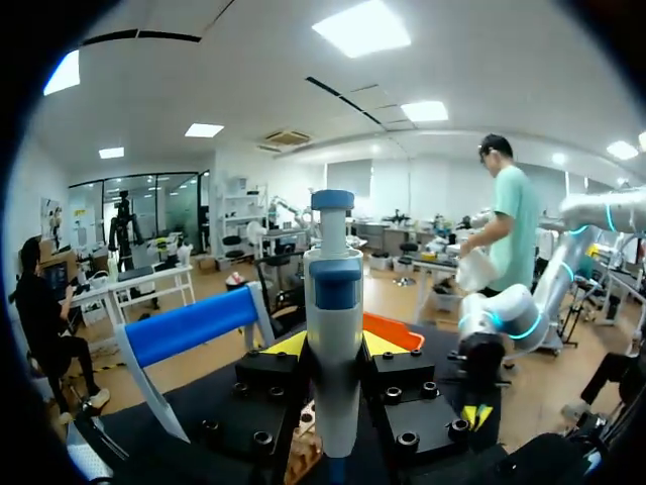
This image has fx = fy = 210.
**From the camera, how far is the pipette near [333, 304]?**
0.086 m

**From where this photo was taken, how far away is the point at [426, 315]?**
2.206 m

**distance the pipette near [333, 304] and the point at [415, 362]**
0.042 m

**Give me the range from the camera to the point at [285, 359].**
0.081 m

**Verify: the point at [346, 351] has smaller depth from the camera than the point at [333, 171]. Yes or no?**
yes

